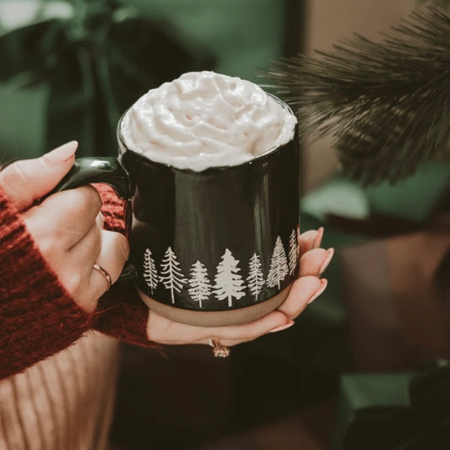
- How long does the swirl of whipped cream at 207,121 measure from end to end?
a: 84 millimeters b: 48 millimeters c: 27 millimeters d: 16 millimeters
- a
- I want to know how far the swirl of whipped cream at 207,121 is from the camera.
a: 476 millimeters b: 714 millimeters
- a
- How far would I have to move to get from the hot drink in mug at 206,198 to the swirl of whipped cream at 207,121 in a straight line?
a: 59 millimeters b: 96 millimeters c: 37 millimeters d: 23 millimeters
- c
